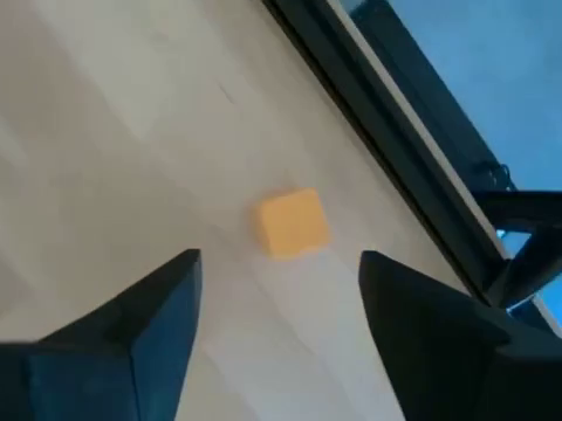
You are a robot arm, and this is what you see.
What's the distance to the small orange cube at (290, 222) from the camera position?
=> 0.188 meters.
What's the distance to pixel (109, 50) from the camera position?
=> 0.194 meters.
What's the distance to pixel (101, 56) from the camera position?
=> 0.193 meters.
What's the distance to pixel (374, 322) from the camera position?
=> 0.099 meters.
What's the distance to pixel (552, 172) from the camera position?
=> 1.234 meters.
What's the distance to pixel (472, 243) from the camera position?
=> 0.231 meters.
